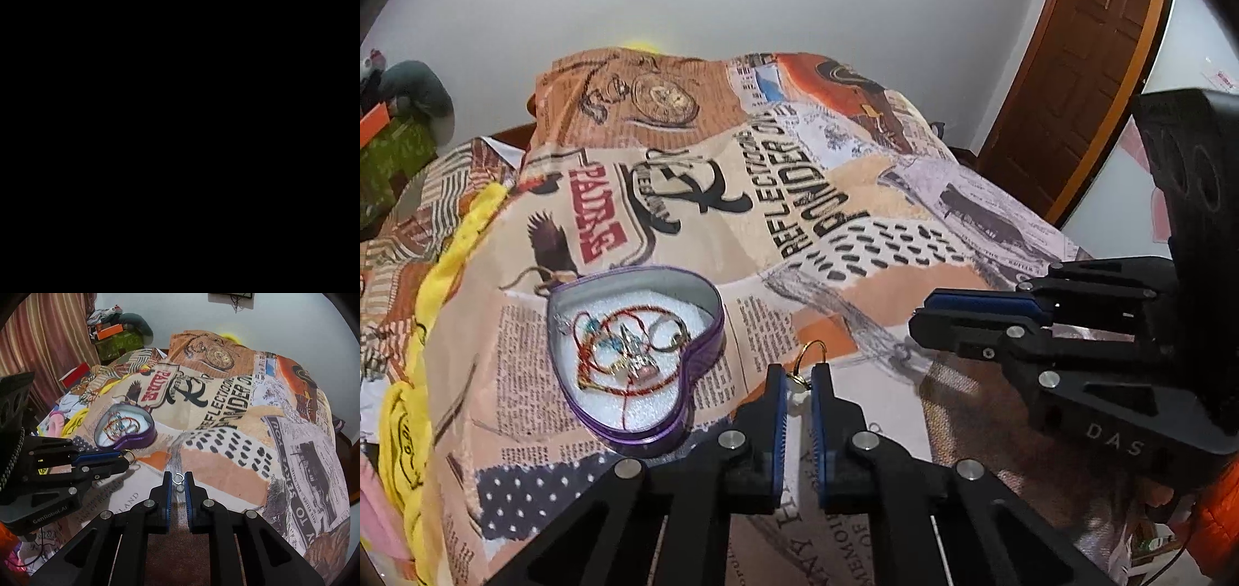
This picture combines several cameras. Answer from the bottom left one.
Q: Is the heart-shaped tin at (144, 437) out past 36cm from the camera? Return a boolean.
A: False
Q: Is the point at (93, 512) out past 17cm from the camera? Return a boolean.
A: False
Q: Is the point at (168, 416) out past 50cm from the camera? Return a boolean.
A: False
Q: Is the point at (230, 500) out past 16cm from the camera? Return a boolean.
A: False
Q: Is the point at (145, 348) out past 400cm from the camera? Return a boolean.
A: False
